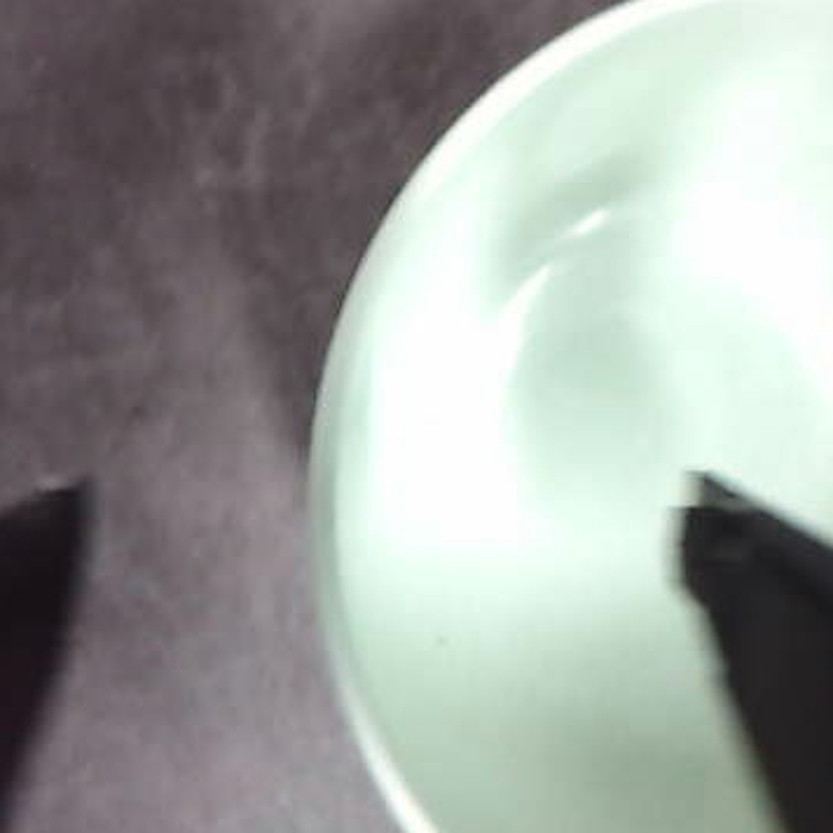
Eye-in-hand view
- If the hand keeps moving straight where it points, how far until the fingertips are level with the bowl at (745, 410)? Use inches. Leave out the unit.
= 2
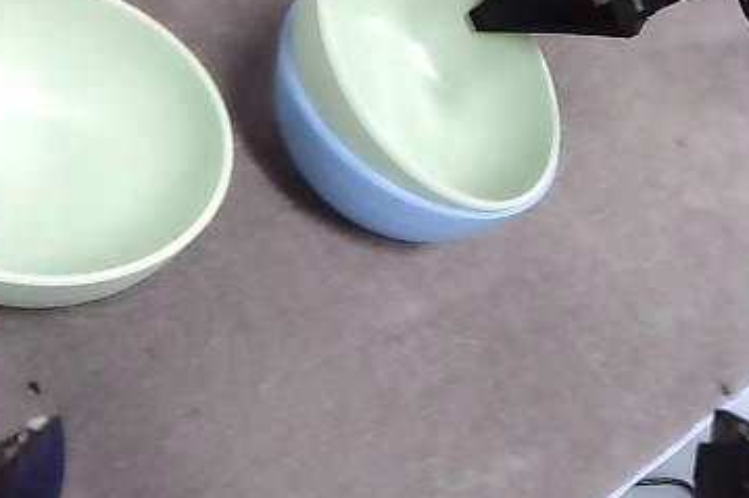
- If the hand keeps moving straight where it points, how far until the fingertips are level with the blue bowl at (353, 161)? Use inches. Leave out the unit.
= 10
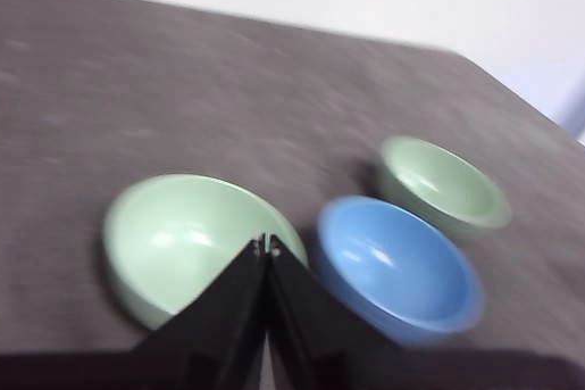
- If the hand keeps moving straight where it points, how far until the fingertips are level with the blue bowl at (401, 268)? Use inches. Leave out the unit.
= 11
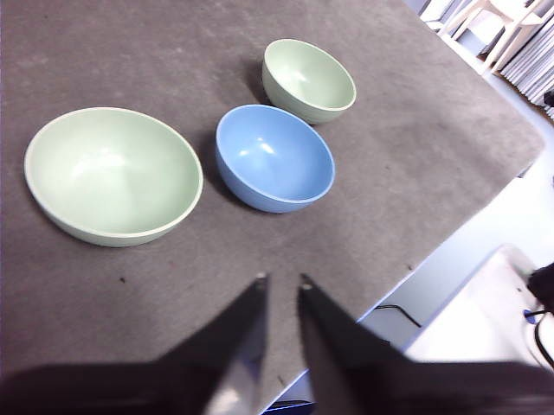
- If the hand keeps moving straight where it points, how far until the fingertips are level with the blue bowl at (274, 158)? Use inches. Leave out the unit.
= 14
